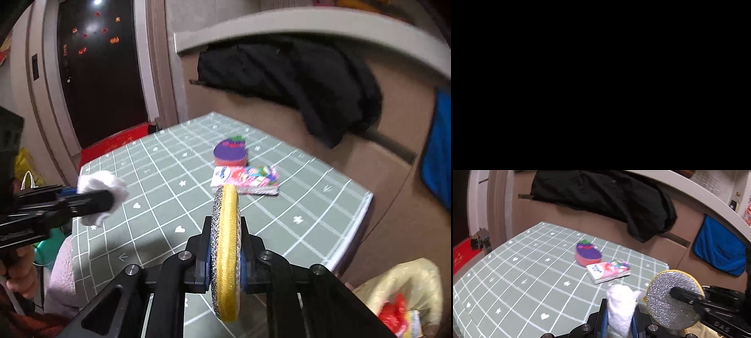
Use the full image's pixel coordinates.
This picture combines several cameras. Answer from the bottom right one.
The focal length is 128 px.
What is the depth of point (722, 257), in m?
0.41
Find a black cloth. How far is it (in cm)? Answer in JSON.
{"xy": [605, 197], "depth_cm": 38.7}
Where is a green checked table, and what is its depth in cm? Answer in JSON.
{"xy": [514, 286], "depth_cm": 21.4}
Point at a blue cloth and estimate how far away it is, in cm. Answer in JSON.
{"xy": [720, 249], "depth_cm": 39.8}
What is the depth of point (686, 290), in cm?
16.7
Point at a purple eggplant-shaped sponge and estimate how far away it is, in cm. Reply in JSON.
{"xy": [587, 253], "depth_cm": 34.2}
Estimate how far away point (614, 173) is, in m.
0.35
